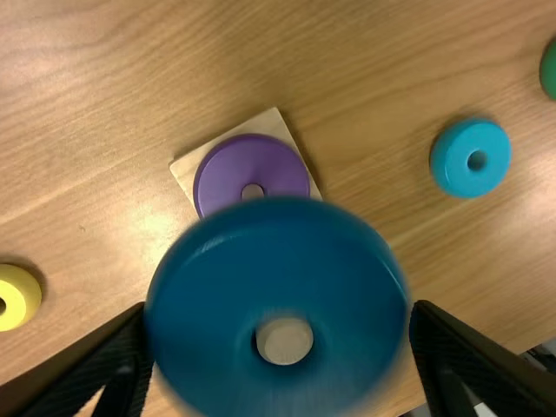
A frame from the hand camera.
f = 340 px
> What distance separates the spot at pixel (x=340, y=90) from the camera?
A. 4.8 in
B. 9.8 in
B
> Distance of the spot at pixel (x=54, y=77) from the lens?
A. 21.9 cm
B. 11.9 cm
A
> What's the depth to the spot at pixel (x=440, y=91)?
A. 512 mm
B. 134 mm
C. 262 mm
C
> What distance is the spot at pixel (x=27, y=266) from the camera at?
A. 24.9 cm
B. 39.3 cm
A
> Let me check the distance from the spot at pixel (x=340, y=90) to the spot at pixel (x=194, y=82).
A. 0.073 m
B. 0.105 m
B
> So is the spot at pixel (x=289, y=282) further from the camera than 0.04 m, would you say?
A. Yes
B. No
A
